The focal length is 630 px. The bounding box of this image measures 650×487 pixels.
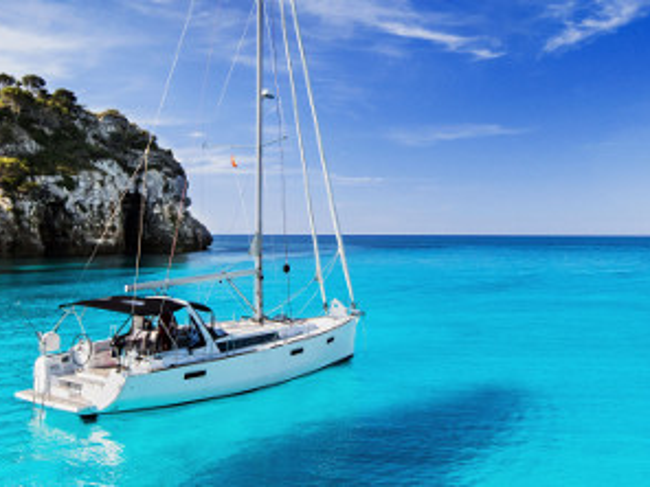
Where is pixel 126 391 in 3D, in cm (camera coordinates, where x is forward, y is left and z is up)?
(1283, 408, -303)

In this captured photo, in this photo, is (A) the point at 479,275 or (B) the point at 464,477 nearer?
(B) the point at 464,477

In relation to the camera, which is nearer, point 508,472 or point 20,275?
point 508,472

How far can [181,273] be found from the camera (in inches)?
2216

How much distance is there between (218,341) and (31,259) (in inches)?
2371

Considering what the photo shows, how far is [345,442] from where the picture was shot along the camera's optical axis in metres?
12.7

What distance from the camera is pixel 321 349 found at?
17109 millimetres

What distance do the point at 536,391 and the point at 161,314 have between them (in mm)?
10107

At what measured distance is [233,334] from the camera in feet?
50.8

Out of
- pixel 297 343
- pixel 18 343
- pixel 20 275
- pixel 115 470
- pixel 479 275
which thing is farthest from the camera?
pixel 479 275

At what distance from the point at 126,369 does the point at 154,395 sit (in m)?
0.90

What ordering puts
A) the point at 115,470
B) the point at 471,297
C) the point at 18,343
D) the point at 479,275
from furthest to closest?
the point at 479,275, the point at 471,297, the point at 18,343, the point at 115,470

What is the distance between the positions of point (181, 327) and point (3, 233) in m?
63.2

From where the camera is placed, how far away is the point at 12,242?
69.9 meters

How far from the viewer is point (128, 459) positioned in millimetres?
11490

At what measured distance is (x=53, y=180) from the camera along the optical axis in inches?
2884

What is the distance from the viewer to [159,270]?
59010 mm

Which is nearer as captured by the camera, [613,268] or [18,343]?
[18,343]

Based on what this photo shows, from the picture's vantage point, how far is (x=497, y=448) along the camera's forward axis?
1254 centimetres

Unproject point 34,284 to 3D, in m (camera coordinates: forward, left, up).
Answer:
(43.36, 20.20, -2.82)

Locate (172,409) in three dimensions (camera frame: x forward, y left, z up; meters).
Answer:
(13.98, 3.41, -3.69)

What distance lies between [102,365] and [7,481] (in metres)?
3.86

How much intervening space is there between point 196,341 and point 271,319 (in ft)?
12.9
